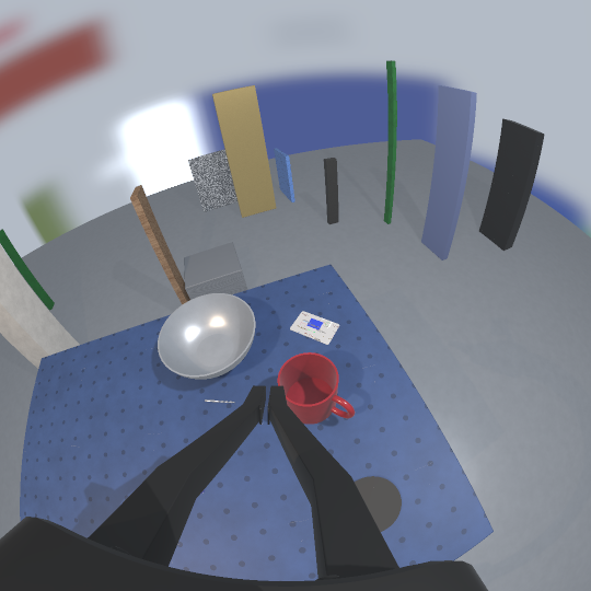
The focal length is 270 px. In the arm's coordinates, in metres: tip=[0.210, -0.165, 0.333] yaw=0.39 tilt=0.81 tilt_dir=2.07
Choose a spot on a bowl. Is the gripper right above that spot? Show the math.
Bowl: at (207, 336)
Where the gripper would land, going straight down: (299, 464)
Gap right in the picture ≈ -0.184 m
Gap up in the picture ≈ 0.257 m
Picture right, in the arm's axes = (cos(yaw), sin(yaw)) = (cos(0.39), sin(0.39)) = (0.925, 0.380)
Picture up, in the arm's axes = (-sin(yaw), cos(yaw)) = (-0.380, 0.925)
Move = gap right * picture right + gap up * picture up = -0.184 * (0.925, 0.380) + 0.257 * (-0.380, 0.925) = (-0.268, 0.168) m
Goal = tip + move = (0.210, -0.165) + (-0.268, 0.168) = (-0.058, 0.003) m
Distance to move = sqrt((-0.268)^2 + 0.168^2) = 0.316 m
Lined up (within 0.02 m)? 0.316 >= 0.02, so no
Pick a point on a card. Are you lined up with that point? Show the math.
Card: at (314, 327)
Where the gripper would land, going straight down: (299, 464)
Gap right in the picture ≈ 0.036 m
Gap up in the picture ≈ 0.262 m
Picture right, in the arm's axes = (cos(yaw), sin(yaw)) = (cos(0.39), sin(0.39)) = (0.925, 0.380)
Picture up, in the arm's axes = (-sin(yaw), cos(yaw)) = (-0.380, 0.925)
Move = gap right * picture right + gap up * picture up = 0.036 * (0.925, 0.380) + 0.262 * (-0.380, 0.925) = (-0.066, 0.256) m
Goal = tip + move = (0.210, -0.165) + (-0.066, 0.256) = (0.144, 0.091) m
Distance to move = sqrt((-0.066)^2 + 0.256^2) = 0.264 m
Lined up (within 0.02 m)? 0.264 >= 0.02, so no
